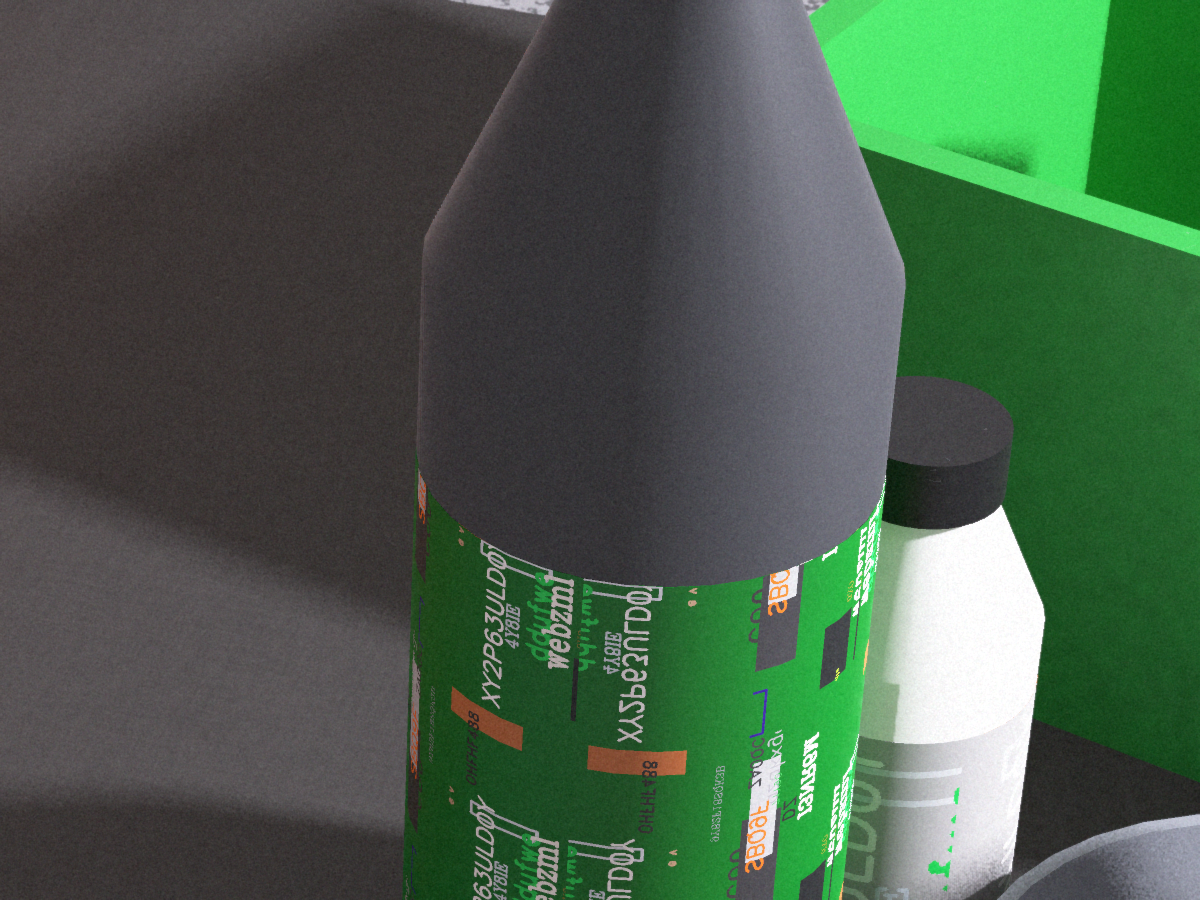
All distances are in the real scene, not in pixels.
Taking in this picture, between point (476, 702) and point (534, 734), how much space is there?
0.012 meters

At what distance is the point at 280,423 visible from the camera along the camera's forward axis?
36.48 inches

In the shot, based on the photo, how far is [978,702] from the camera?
2.306ft

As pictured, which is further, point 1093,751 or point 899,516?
point 1093,751

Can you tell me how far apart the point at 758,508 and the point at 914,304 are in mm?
211

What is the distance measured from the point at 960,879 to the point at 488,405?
6.59 inches

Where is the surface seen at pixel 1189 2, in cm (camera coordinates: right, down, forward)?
(14.4, -10.9, 96.8)

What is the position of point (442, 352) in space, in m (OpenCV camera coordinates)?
(-0.024, -0.015, 0.613)

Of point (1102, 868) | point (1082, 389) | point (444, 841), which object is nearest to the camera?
point (444, 841)

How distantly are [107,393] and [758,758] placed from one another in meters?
0.336

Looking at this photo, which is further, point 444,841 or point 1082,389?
point 1082,389

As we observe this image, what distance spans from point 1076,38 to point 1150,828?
0.288 meters

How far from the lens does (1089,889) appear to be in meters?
0.732

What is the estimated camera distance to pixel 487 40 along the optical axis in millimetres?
1099

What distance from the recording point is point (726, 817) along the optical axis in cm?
63.9

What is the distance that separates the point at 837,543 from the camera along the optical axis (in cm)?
62.3

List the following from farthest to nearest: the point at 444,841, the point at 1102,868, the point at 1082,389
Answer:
the point at 1082,389
the point at 1102,868
the point at 444,841

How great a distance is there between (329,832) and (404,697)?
0.049 meters

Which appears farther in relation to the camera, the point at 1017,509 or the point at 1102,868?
the point at 1017,509

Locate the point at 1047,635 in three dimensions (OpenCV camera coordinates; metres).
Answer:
(0.094, 0.039, 0.831)

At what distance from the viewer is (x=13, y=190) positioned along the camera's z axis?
1.014 m

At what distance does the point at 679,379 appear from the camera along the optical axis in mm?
592

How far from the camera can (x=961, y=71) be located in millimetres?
910
